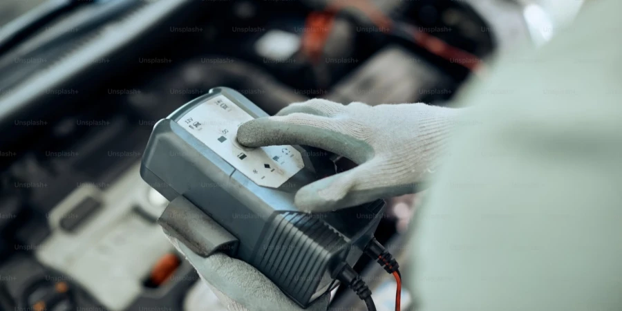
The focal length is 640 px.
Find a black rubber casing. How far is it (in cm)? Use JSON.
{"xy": [258, 208], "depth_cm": 48.9}
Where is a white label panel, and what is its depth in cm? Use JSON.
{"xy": [225, 145], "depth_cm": 51.8}
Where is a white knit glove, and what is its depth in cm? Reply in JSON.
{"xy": [361, 142], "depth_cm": 49.2}
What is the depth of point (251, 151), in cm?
52.1
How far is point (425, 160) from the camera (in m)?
0.475
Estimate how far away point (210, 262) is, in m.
0.498
